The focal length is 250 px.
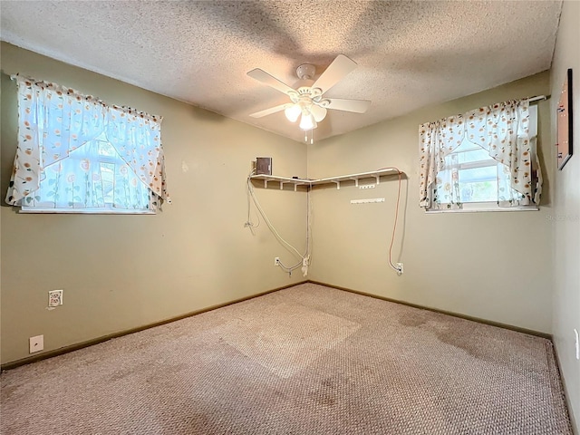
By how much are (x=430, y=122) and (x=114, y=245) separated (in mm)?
3554

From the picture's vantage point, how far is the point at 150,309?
2523 mm

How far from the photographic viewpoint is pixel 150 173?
8.07 feet

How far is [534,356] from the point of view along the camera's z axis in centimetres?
192

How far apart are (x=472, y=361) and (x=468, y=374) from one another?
221 mm

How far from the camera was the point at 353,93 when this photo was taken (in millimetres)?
2596

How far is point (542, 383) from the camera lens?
1.61 m

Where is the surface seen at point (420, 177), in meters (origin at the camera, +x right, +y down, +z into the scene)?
(1.54, -0.48, 2.95)

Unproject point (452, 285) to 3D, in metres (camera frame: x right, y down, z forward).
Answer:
(1.80, 0.75, 2.76)

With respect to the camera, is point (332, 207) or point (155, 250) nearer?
point (155, 250)

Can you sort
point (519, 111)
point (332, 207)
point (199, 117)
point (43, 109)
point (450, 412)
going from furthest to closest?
point (332, 207), point (199, 117), point (519, 111), point (43, 109), point (450, 412)

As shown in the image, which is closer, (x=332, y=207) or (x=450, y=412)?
(x=450, y=412)

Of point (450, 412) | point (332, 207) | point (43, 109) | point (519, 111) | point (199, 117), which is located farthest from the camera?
point (332, 207)

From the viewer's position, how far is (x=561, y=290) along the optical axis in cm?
172

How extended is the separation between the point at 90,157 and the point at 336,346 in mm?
2666

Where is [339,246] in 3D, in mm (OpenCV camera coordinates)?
(760, 453, 3834)

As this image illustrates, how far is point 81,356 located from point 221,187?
6.69 ft

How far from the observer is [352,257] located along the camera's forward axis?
145 inches

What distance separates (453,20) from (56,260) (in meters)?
3.39

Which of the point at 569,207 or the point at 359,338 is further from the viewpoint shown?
the point at 359,338

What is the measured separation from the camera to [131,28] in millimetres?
1704

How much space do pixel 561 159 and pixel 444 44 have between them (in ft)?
3.65

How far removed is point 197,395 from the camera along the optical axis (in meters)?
1.54
